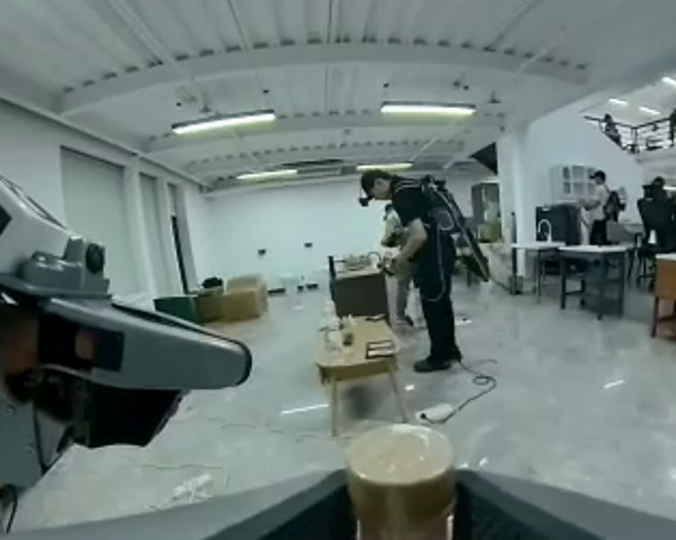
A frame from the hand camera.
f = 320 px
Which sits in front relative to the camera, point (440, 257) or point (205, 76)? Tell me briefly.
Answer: Point (440, 257) is closest.
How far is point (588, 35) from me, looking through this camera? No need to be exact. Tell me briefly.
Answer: It's roughly 7 feet from the lens.
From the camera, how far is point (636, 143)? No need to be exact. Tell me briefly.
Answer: Depth: 13 feet.
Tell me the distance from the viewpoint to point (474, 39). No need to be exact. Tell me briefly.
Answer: Depth: 8 feet.
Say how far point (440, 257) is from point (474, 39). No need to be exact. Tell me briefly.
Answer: The distance is about 7 feet.
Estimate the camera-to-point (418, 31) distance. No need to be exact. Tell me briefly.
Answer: It's about 8 feet away.
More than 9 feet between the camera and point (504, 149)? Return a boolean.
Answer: true
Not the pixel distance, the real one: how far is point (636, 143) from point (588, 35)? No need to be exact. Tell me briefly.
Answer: 10 feet
